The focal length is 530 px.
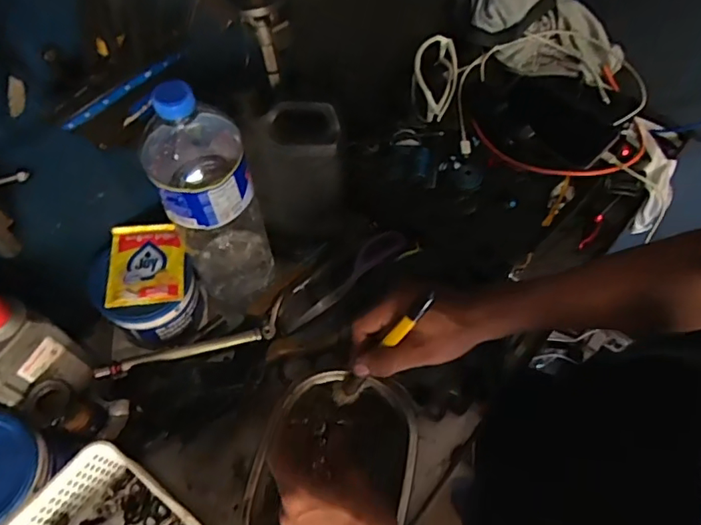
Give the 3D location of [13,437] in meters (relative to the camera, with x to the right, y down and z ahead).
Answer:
(-0.308, 0.160, 0.487)

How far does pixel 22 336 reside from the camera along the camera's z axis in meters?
0.476

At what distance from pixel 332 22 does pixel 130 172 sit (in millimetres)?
309

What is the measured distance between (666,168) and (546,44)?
233 mm

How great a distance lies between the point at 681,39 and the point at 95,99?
2.254ft

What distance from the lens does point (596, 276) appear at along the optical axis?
0.464 metres

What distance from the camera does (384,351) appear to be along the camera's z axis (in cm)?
48.0

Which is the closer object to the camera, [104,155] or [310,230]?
[104,155]

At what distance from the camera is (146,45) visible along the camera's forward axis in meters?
0.439

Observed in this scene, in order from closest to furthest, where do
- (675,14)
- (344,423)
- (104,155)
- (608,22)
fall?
(104,155), (344,423), (675,14), (608,22)

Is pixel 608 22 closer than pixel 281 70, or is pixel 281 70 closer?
pixel 281 70

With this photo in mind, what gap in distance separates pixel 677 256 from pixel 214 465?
1.607 ft

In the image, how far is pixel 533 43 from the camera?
2.419ft

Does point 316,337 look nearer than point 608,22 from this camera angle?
Yes

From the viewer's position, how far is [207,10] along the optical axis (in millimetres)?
475

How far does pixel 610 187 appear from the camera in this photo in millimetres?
694

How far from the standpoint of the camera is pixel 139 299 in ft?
1.822

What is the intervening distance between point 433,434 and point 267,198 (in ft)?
1.076

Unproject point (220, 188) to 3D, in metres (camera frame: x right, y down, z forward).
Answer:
(-0.112, -0.064, 0.460)

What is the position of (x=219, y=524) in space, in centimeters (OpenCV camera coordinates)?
(-13.1, 26.2, 53.3)

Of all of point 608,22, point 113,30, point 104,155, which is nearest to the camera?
point 113,30

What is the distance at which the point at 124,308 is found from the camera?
21.85 inches

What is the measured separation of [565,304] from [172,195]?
352mm
